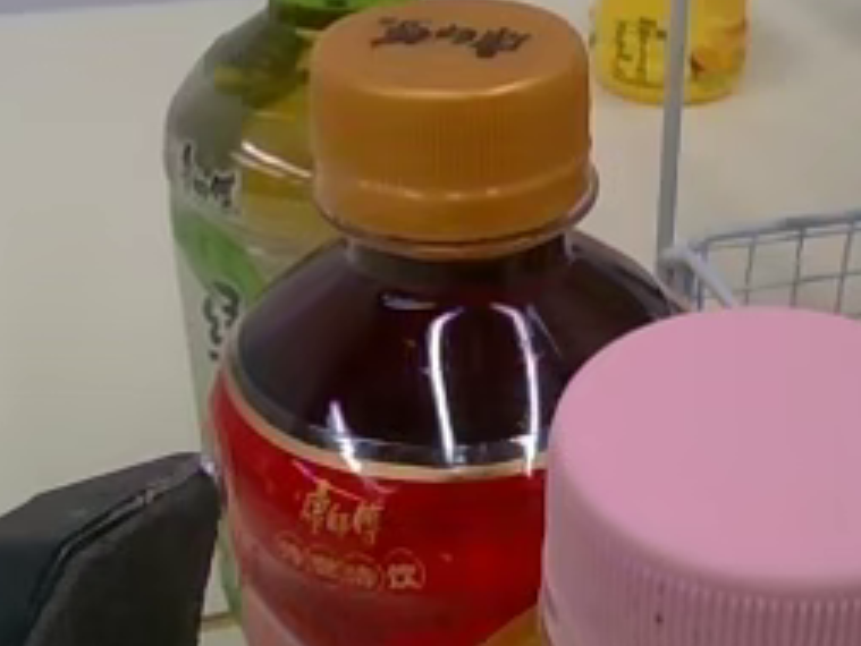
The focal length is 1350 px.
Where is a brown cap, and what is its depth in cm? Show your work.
Location: (450, 103)
Edge pixels: (316, 125), (588, 116)
Apparent size = √((588 − 316)² + (125 − 116)²) = 272 px
Physical size ≈ 2.9 cm
Depth = focal length × physical size / apparent size = 1350 × 2.9 / 272 = 14.4 cm
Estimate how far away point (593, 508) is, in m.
0.079
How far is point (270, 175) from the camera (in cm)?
21.3
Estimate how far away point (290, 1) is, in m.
0.212
